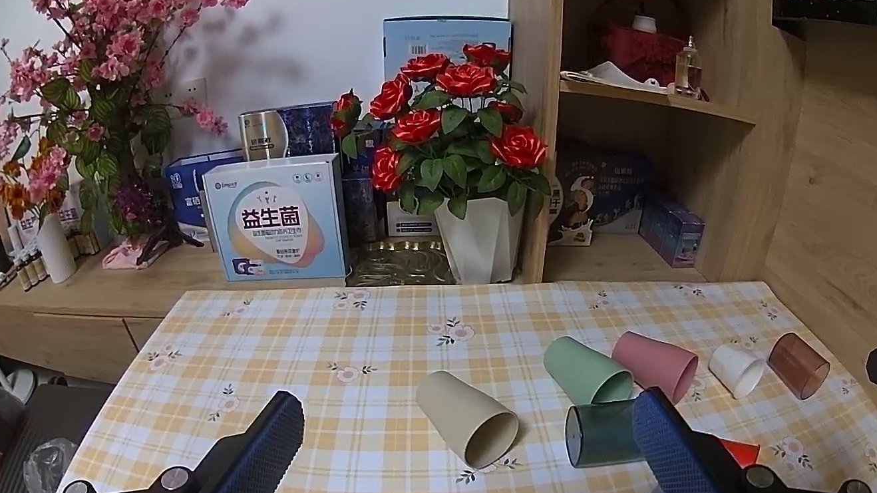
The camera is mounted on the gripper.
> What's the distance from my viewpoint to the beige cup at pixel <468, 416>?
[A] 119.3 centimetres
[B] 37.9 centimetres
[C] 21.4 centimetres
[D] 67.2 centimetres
B
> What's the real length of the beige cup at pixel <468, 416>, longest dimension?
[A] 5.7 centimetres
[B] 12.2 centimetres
B
